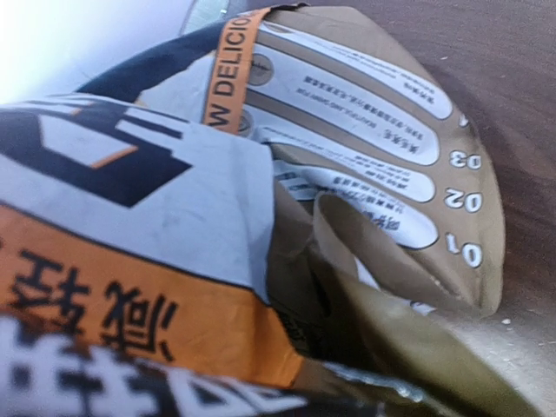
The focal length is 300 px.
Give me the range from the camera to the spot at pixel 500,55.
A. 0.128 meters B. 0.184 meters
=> A
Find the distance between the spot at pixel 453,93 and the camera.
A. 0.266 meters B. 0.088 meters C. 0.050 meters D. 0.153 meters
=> D
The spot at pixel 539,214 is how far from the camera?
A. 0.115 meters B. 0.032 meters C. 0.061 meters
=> A
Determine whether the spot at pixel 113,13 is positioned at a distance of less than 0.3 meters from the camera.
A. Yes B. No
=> B
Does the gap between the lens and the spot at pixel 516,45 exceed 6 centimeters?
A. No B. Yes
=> B
